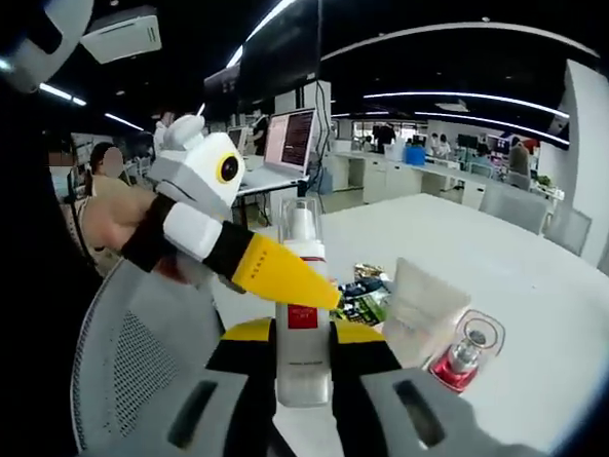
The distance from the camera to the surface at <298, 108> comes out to 0.739 metres.
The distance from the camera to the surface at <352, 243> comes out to 0.558 metres.
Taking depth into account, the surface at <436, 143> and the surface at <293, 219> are 5.742 metres apart.
